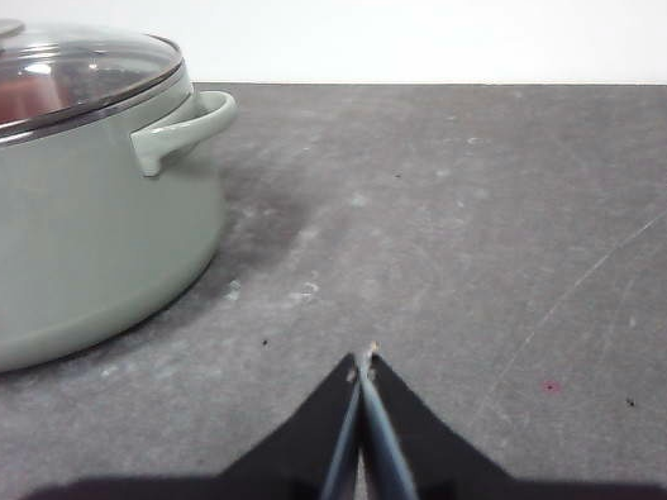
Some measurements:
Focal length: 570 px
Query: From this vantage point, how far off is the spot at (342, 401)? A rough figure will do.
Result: Depth: 10 cm.
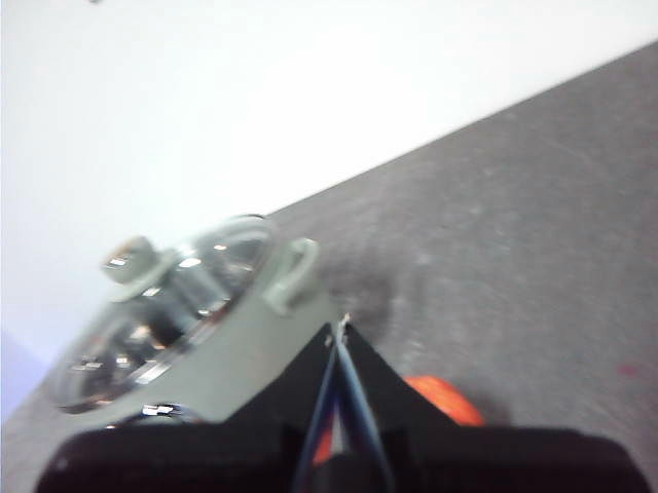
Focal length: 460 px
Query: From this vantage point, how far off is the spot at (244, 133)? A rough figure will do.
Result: Depth: 87 cm.
